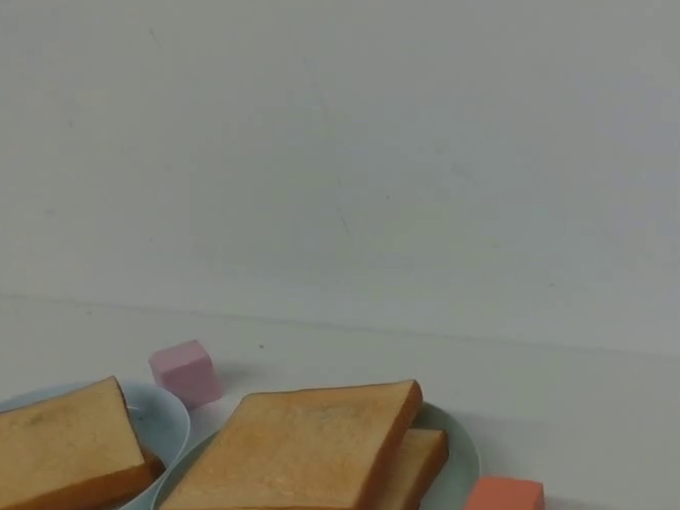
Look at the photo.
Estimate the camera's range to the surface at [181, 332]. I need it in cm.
It's roughly 78.9 cm from the lens.
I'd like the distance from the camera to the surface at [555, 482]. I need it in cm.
Maybe 52.4 cm.
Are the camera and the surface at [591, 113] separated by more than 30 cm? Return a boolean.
true
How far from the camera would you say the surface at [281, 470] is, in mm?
495 mm or so.
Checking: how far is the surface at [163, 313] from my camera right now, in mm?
Looks like 831 mm.
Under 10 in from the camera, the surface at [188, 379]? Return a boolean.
false
